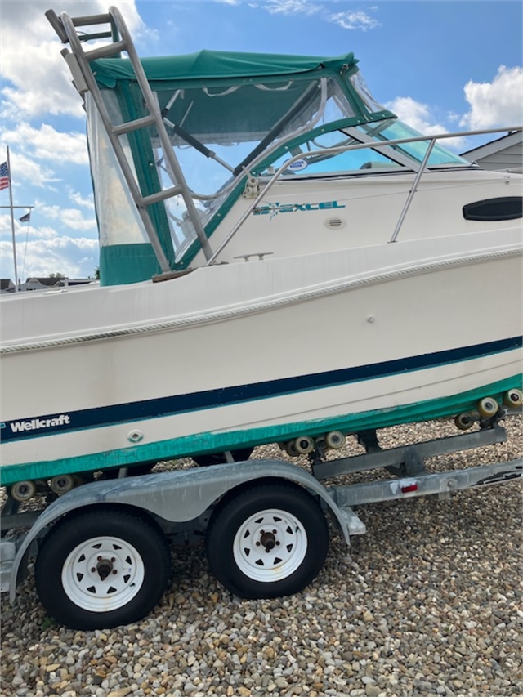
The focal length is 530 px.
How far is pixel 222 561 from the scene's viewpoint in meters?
3.02

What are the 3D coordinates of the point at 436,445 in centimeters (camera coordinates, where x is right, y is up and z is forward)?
(121, -67, 368)

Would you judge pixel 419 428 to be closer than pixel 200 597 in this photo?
No

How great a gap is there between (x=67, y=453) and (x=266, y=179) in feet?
6.92

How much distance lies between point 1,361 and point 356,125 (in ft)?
8.77

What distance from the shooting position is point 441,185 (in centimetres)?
358

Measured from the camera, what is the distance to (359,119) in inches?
141

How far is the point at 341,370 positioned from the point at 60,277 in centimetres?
2759

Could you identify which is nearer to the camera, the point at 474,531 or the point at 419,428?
the point at 474,531

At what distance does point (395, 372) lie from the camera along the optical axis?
327 cm

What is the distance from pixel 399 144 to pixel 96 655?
3519 millimetres

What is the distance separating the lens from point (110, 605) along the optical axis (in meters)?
2.96

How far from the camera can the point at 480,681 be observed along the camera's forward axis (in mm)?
2453

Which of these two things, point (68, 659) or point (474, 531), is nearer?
point (68, 659)

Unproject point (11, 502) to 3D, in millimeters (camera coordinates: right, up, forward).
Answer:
(-1715, -1052, 3662)

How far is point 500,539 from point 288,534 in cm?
160

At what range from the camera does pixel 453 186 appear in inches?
142

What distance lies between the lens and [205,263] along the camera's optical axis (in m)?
3.37

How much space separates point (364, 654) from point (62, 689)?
1460 millimetres

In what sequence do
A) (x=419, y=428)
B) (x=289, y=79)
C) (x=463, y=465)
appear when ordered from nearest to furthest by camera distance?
1. (x=289, y=79)
2. (x=463, y=465)
3. (x=419, y=428)

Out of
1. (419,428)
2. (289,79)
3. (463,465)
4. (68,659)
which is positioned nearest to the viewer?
(68,659)

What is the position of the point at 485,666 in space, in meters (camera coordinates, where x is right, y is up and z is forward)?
(1.06, -1.51, 2.54)

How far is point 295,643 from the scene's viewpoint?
2.72 m
